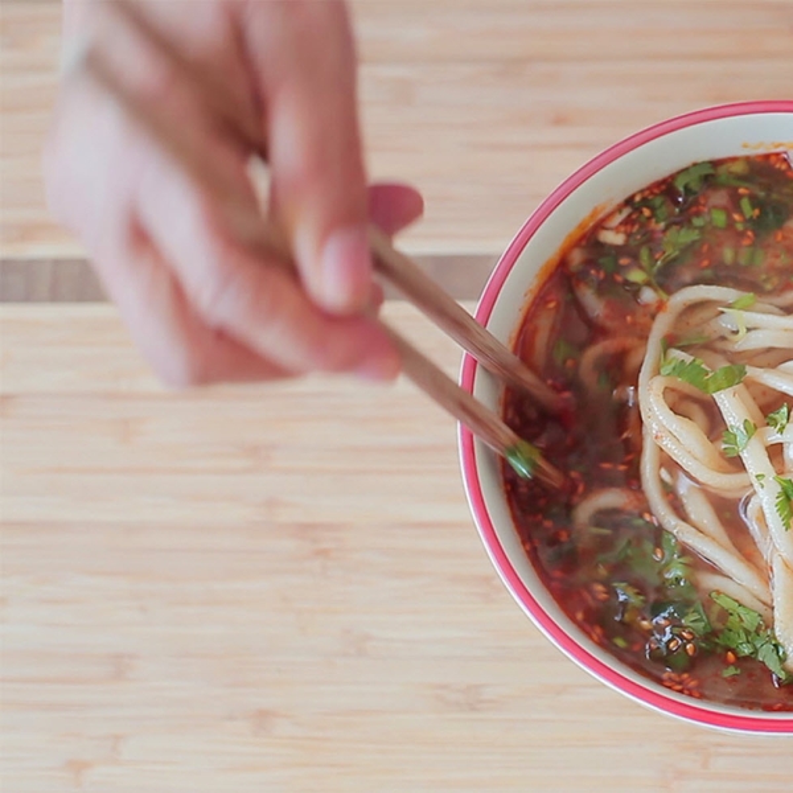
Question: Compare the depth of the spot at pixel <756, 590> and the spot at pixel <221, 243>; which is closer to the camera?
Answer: spot at pixel <221, 243>

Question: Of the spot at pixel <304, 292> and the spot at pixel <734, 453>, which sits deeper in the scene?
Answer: spot at pixel <734, 453>

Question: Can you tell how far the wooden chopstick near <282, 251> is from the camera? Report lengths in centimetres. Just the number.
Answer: 32.0

